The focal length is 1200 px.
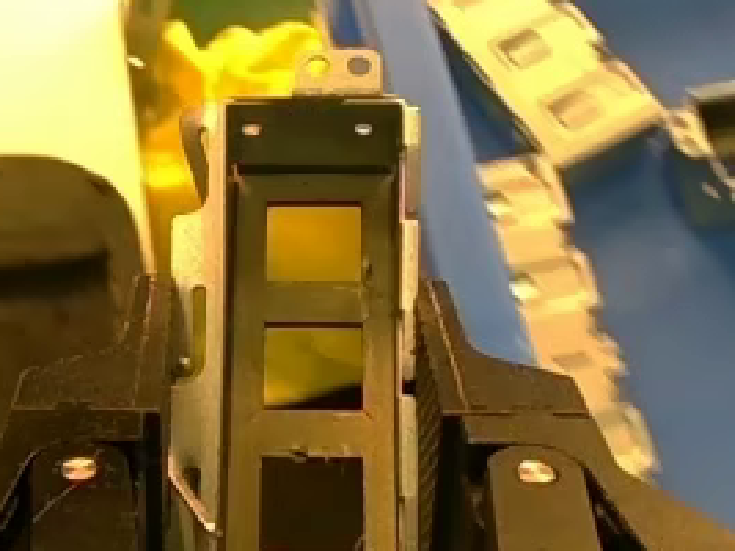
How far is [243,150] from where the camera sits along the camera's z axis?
150 mm

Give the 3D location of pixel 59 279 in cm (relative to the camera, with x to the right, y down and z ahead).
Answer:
(-17.4, 0.2, 66.0)

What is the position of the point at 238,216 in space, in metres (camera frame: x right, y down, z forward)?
(-0.016, -0.007, 0.149)

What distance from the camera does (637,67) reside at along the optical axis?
35.2cm

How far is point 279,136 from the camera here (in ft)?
0.495

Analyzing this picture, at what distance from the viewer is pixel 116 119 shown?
0.733 metres

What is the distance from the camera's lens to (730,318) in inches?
12.33

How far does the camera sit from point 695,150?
0.326m

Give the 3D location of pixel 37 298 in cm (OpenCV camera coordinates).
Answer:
(-18.3, 1.3, 64.8)

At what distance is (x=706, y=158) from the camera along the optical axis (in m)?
0.324

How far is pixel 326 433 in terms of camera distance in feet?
0.455

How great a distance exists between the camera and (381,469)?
13.7cm
